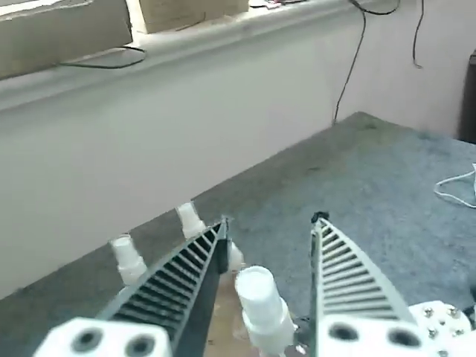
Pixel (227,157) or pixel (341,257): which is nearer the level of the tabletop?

Pixel (227,157).

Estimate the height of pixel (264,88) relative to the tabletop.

About 14.1 centimeters.

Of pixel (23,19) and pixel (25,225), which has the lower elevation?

Pixel (25,225).

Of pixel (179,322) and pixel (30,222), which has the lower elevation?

Pixel (30,222).

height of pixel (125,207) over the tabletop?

About 4.4 centimeters.

